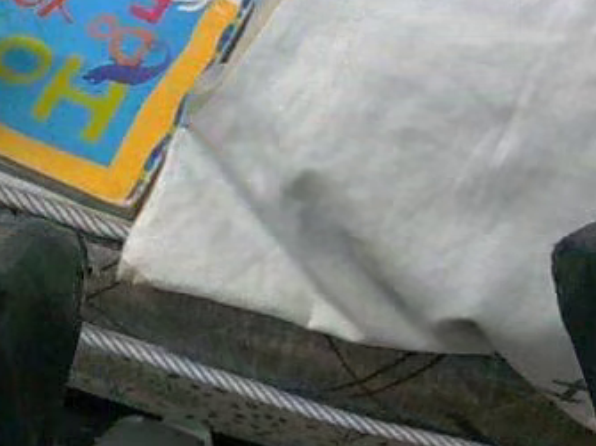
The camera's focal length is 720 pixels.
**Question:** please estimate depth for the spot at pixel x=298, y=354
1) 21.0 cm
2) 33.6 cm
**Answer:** 2)

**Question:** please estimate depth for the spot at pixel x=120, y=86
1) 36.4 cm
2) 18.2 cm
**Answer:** 1)

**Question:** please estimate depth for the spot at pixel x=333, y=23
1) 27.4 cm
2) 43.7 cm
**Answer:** 1)

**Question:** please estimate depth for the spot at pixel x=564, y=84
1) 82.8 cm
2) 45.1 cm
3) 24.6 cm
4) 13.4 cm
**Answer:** 3)

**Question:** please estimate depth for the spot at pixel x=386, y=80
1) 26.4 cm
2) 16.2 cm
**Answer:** 1)

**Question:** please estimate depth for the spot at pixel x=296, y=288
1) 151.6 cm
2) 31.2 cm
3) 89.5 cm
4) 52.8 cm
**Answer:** 2)

